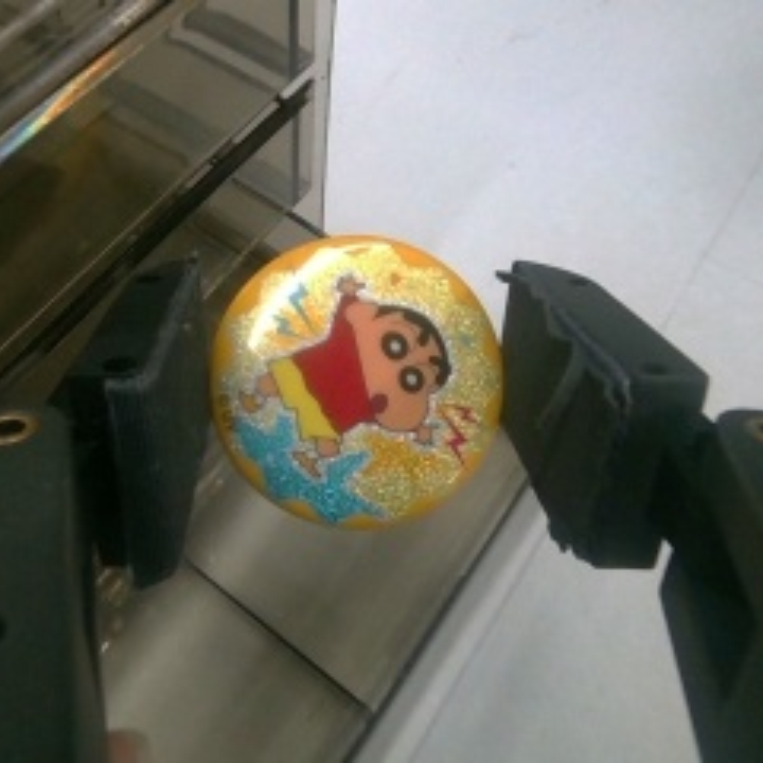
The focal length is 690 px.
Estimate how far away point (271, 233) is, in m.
0.15
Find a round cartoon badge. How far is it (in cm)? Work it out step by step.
Pixel: (357, 351)
Edge pixels: (356, 236), (356, 526)
Apparent span = 526 - 236 = 290 px
Physical span ~ 4.3 cm
Depth = focal length * physical span / apparent span = 690 * 4.3 / 290 = 10.2 cm
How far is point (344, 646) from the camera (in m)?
0.14
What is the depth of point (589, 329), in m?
0.09
